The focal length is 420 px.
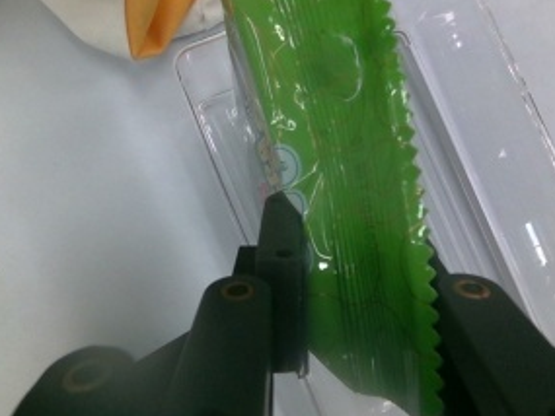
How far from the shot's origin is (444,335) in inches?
2.65

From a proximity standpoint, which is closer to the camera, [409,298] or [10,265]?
[409,298]

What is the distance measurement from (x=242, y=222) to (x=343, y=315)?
0.178 meters

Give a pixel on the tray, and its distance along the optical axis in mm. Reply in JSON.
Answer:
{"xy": [534, 199], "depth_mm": 275}

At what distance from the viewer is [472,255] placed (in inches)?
10.64

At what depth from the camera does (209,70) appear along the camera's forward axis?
268mm

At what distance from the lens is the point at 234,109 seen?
0.267 metres

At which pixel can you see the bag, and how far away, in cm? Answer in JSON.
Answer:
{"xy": [152, 10], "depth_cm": 22.2}

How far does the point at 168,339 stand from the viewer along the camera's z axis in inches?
10.09

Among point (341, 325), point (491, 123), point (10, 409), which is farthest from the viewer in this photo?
point (491, 123)

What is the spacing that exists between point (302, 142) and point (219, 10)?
19.8 cm

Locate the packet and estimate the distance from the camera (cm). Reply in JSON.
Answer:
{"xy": [330, 131], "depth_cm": 8.8}

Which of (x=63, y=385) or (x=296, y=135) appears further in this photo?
(x=296, y=135)

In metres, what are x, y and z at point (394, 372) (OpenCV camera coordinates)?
(0.022, 0.031, 0.081)

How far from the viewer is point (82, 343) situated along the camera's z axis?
0.254 m

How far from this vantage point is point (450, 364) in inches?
2.60

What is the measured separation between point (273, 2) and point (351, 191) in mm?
43

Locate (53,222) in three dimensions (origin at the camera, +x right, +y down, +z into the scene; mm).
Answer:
(-134, 9, 258)

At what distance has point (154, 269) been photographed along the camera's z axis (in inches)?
10.18

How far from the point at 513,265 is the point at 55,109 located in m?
0.306
